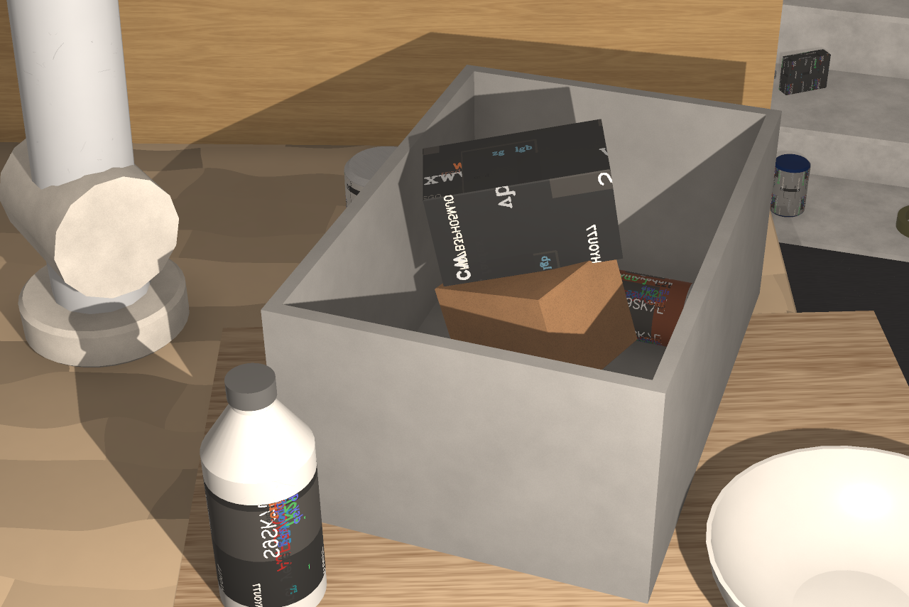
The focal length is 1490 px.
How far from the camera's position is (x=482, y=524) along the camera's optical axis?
38.19 inches

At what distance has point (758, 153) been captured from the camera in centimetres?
109.7

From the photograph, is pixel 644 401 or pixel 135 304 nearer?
pixel 644 401

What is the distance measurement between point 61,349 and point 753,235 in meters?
0.544

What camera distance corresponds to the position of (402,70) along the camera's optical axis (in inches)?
56.29

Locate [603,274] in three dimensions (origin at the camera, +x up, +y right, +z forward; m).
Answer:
(0.021, 0.108, 1.078)

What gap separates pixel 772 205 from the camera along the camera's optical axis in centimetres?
302.9

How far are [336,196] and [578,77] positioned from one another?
259 mm

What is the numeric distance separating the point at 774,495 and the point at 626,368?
0.206m

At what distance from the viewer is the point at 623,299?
1098 mm

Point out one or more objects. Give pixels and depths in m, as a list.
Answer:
- bottle (263, 497): 0.885 m

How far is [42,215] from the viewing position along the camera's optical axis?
3.653 ft

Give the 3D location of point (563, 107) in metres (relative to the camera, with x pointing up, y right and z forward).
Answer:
(0.159, 0.089, 1.209)

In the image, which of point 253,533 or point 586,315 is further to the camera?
point 586,315

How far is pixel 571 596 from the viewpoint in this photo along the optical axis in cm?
96.2

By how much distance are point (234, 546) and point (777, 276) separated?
57.3 centimetres

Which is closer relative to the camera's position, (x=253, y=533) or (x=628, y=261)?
(x=253, y=533)

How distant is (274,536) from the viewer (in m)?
0.904
